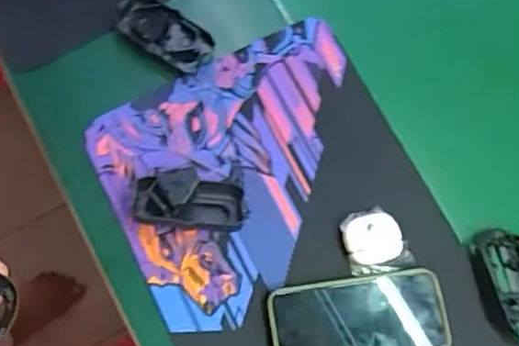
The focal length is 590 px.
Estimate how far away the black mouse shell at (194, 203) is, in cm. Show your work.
Edges: (133, 194), (244, 202)
Actual size ≈ 11.0 cm
Apparent size = √((244 − 133)² + (202 − 194)²) = 111 px
Distance = focal length × actual size / apparent size = 590 × 11.0 / 111 = 58.5 cm
